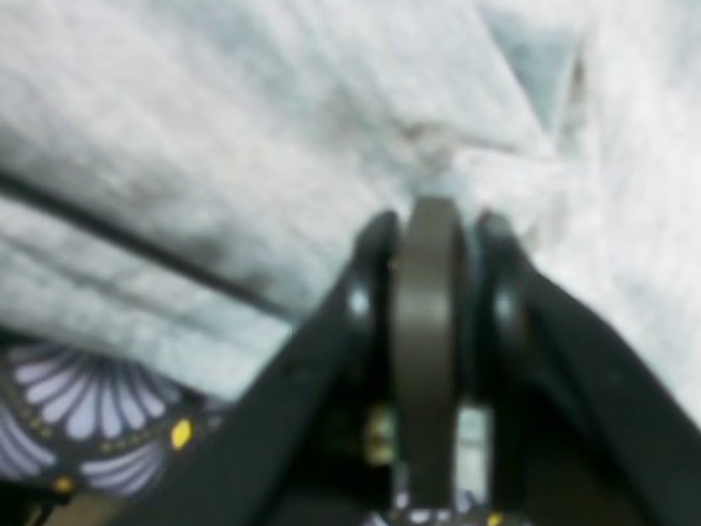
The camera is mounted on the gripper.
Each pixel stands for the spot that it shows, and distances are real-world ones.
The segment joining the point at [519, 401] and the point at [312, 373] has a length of 1.1 in.
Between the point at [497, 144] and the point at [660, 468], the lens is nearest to the point at [660, 468].
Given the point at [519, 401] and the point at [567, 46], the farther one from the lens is the point at [567, 46].
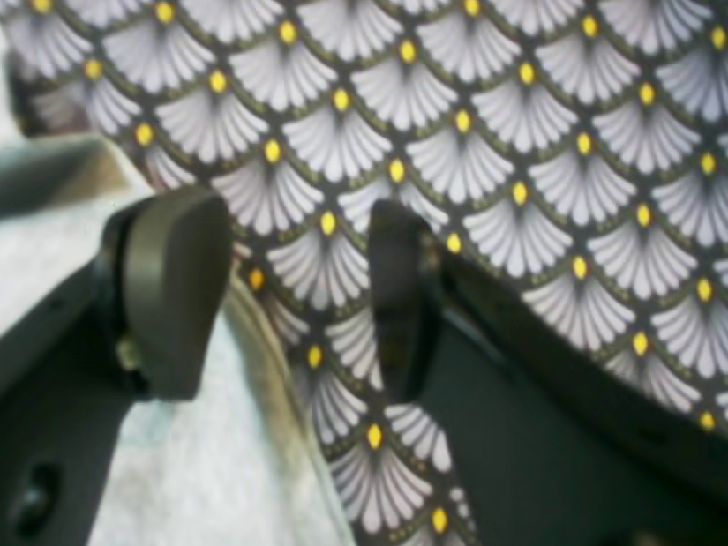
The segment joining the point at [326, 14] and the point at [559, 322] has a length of 4.6 in.
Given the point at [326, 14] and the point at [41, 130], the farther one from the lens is the point at [326, 14].
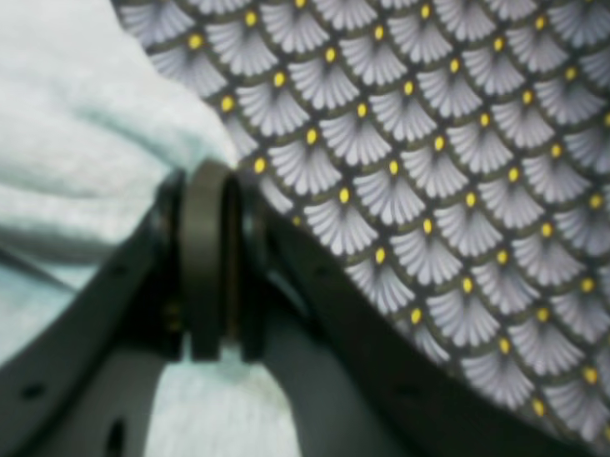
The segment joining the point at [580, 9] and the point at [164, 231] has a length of 9.6 in.
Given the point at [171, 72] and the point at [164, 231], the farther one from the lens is the point at [171, 72].
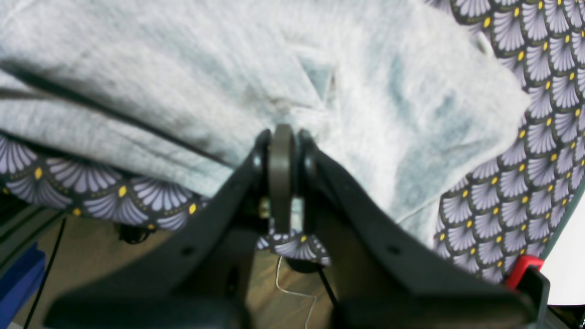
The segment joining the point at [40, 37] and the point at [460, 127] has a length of 8.2 in.
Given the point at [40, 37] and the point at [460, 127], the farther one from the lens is the point at [460, 127].
